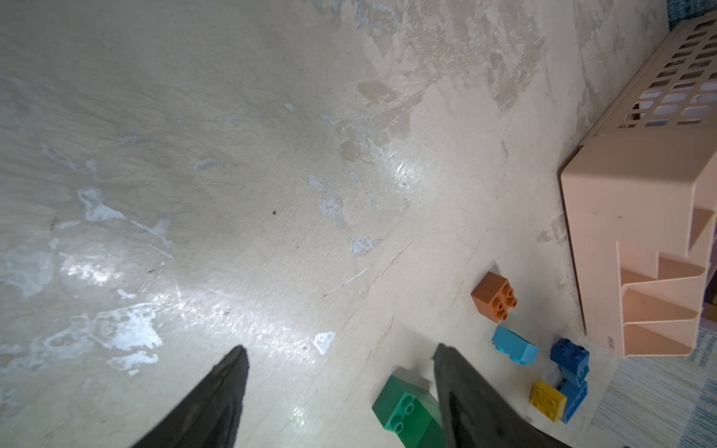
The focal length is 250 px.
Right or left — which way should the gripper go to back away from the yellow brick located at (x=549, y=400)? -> left
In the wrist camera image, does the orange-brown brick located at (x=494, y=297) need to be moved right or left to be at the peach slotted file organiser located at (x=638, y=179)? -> right
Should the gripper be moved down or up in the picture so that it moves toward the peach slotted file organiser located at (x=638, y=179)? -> up
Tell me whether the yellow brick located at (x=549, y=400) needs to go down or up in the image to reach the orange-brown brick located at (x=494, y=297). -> up
